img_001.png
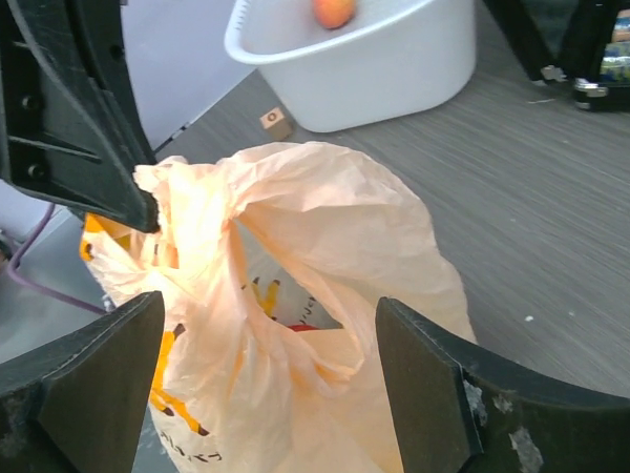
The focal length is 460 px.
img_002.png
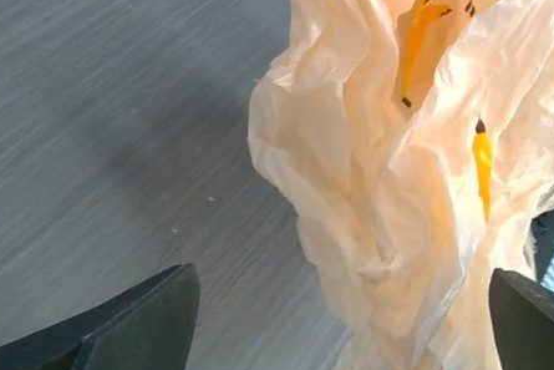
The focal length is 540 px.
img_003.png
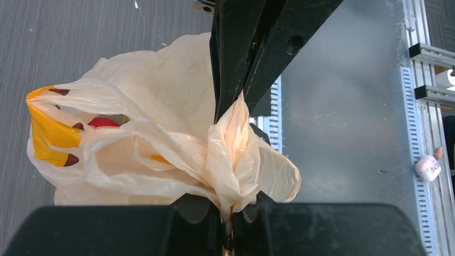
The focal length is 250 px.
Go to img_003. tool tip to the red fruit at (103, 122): 7.2 cm
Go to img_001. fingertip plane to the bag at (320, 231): 4.2 cm
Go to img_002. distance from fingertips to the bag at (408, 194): 2.9 cm
